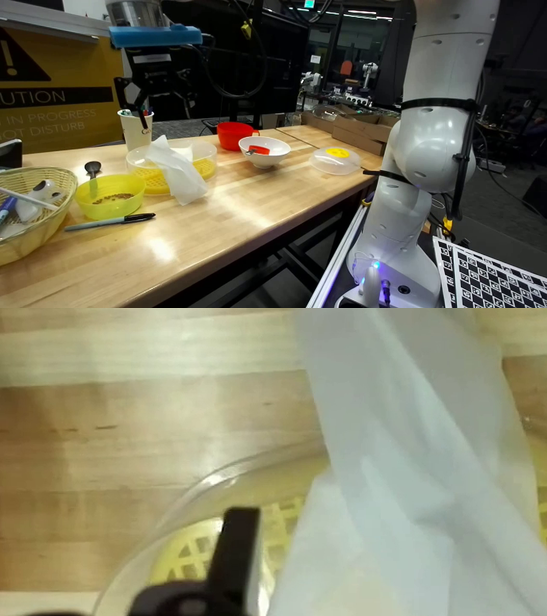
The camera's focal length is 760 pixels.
Query: Estimate the distance from the camera to the spot at (50,499).
Result: 395 mm
Query: Quick one: depth of the napkin at (434,483)?
Result: 245 mm
Query: Depth-wise, the spot at (377,571) or the spot at (27,553): which comes first?
Result: the spot at (377,571)
Query: Which is closer to the camera if you compare the spot at (231,501) and the spot at (388,321)?
Result: the spot at (388,321)
Query: The spot at (430,347) further away than the spot at (481,323)?
Result: no
